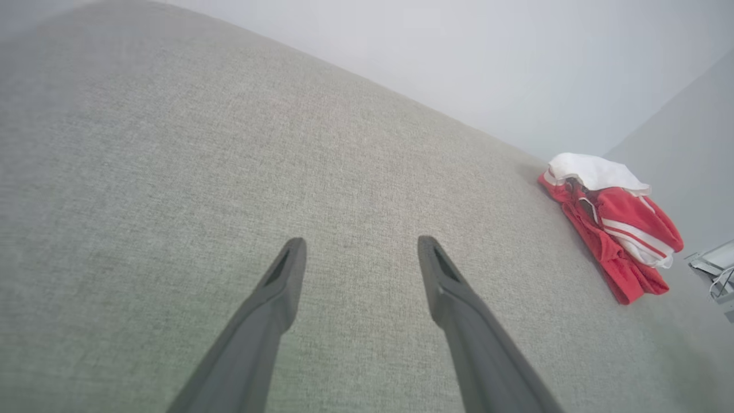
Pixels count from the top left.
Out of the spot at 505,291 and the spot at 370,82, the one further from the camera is the spot at 370,82.
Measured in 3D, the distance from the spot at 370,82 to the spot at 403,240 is 270 mm.
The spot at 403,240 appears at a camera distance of 224 mm.
